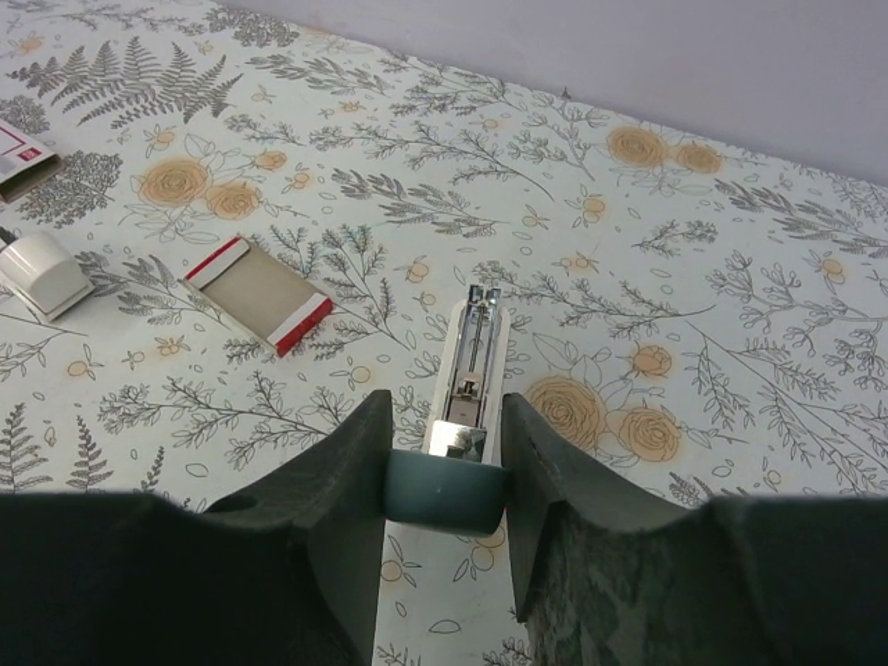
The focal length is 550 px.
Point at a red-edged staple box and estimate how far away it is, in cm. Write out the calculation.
Location: (264, 297)
Edge pixels: (237, 323), (281, 263)
Size in pixels = √((281 - 237)² + (323 - 263)²) = 74 px
Real size ≈ 4.0 cm
Depth = focal length × real size / size in pixels = 550 × 4.0 / 74 = 29.7 cm
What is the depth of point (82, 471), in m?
0.230
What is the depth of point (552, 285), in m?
0.292
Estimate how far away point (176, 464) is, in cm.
23.4
